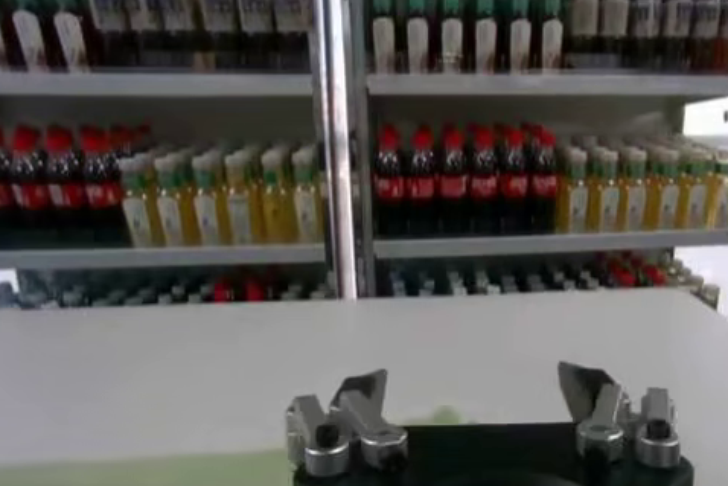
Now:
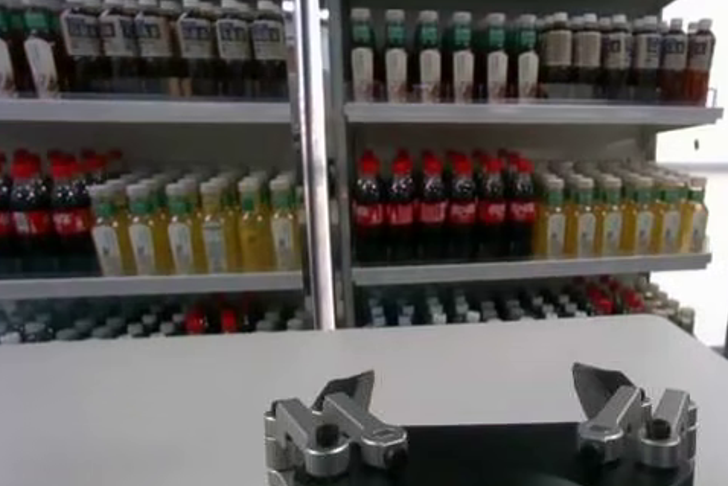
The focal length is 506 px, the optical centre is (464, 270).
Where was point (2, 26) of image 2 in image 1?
[32, 1]
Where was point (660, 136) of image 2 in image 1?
[688, 108]
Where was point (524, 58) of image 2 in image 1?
[548, 27]
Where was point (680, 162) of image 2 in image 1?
[708, 135]
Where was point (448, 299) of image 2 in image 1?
[469, 273]
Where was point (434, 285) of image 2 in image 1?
[455, 259]
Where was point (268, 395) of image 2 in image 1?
[290, 360]
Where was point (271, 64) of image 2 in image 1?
[293, 36]
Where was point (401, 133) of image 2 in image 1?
[422, 106]
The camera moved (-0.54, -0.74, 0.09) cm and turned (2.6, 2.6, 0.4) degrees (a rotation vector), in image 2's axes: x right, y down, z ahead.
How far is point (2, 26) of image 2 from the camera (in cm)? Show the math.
In image 1: (32, 1)
Lens distortion: small
With the camera's turn undone = (32, 1) rotated by (-2.6, -2.6, -0.4) degrees = (0, 23)
Shift in y = 23 - 26 = -3 px, too small to triangulate
Estimated depth ≈ 96.8 cm
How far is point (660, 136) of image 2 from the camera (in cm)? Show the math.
In image 1: (688, 108)
Lens distortion: small
With the camera's turn undone = (688, 108) rotated by (-2.6, -2.6, -0.4) degrees = (657, 134)
Shift in x = 657 - 660 = -3 px, too small to triangulate
Estimated depth ≈ 153.1 cm
